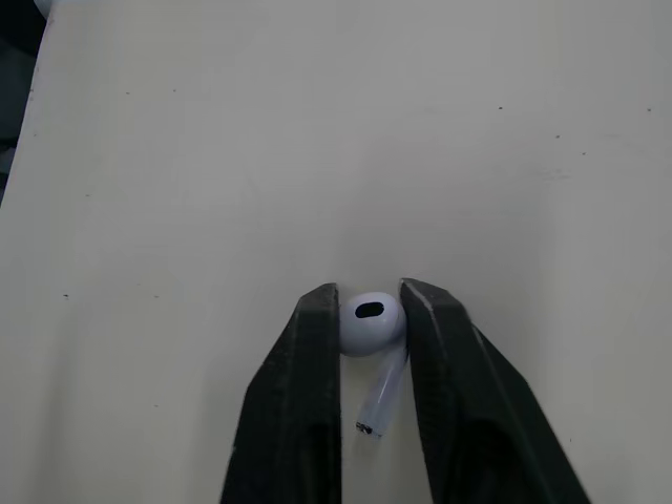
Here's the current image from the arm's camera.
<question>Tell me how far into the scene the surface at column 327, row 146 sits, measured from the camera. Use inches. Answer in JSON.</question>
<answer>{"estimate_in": 4.4}</answer>
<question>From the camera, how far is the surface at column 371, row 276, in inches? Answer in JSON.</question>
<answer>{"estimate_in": 4.2}</answer>
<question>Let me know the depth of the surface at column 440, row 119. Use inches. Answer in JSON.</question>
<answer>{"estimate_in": 4.3}</answer>
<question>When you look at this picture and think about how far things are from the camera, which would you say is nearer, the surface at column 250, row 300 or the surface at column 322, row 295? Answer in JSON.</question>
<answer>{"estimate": "surface at column 322, row 295"}</answer>
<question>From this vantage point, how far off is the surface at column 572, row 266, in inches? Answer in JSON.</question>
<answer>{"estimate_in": 4.0}</answer>
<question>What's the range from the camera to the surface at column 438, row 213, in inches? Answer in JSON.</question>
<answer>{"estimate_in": 4.2}</answer>
